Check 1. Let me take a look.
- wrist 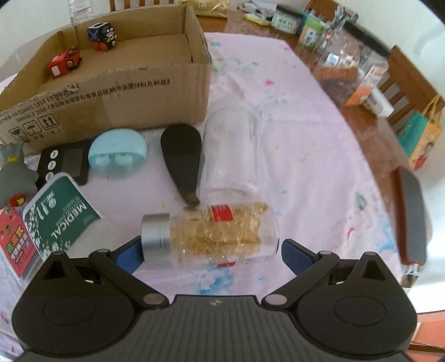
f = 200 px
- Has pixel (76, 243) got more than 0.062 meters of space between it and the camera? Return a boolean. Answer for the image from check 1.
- True
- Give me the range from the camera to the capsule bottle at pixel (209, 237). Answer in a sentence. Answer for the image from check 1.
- The depth is 0.130 meters.
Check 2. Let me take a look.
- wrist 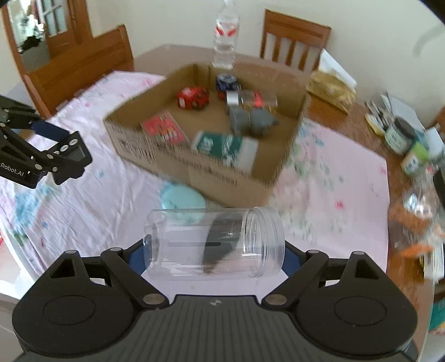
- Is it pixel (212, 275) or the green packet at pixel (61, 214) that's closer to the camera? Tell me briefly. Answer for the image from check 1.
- Looks like the green packet at pixel (61, 214).
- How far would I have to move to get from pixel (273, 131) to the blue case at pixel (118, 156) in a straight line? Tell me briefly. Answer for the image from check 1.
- ~0.171 meters
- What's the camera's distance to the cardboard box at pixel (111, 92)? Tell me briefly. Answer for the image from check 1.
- Around 0.145 meters.
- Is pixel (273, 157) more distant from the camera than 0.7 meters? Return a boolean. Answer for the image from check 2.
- False
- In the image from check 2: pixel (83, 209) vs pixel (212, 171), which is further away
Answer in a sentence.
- Pixel (83, 209) is deeper.
